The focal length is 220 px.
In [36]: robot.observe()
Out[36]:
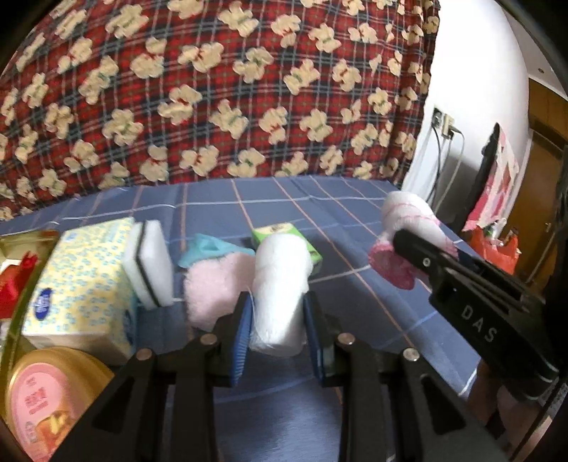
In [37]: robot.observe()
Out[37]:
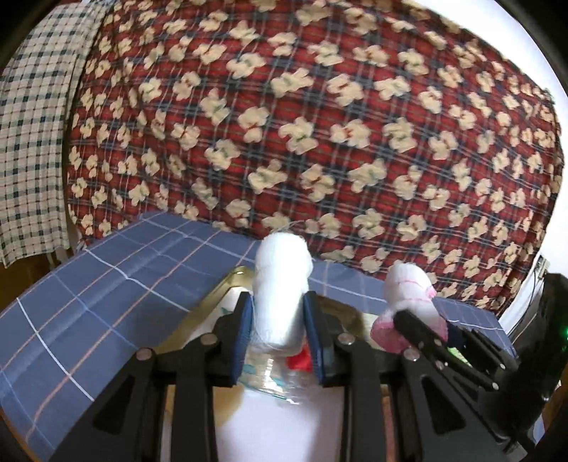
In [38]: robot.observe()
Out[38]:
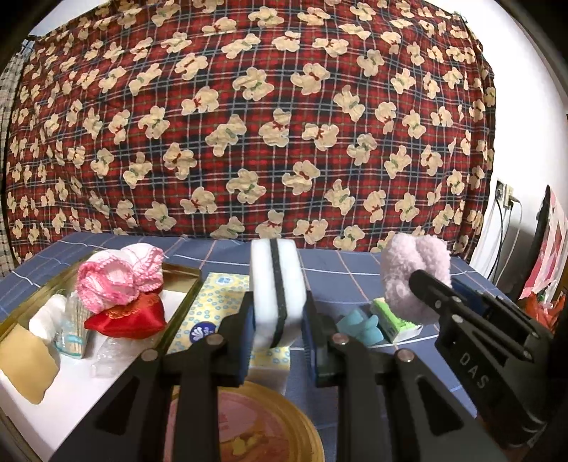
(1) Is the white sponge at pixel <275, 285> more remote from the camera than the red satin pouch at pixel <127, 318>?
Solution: No
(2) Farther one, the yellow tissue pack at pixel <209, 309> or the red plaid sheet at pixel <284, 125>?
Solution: The red plaid sheet
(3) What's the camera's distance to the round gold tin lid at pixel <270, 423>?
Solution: About 0.091 m
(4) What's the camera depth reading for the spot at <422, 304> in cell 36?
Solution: About 0.202 m
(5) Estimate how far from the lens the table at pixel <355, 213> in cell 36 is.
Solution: About 0.361 m
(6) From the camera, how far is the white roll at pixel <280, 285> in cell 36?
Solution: About 0.120 m
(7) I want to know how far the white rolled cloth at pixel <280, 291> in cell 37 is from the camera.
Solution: About 0.117 m
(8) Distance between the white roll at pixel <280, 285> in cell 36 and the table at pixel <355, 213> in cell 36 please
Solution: About 0.286 m
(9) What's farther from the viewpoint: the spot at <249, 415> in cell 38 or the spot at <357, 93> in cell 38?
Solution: The spot at <357, 93> in cell 38
